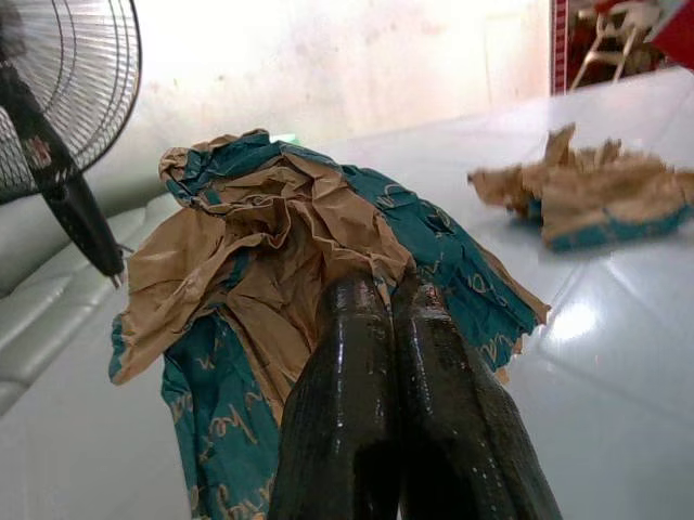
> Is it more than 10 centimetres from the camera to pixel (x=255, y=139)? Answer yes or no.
Yes.
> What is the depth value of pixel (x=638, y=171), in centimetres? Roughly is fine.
33
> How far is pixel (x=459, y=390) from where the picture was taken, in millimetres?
62
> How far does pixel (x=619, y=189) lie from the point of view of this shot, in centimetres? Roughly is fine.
32
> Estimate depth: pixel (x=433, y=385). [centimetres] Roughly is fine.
6
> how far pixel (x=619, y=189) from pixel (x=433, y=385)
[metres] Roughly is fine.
0.33
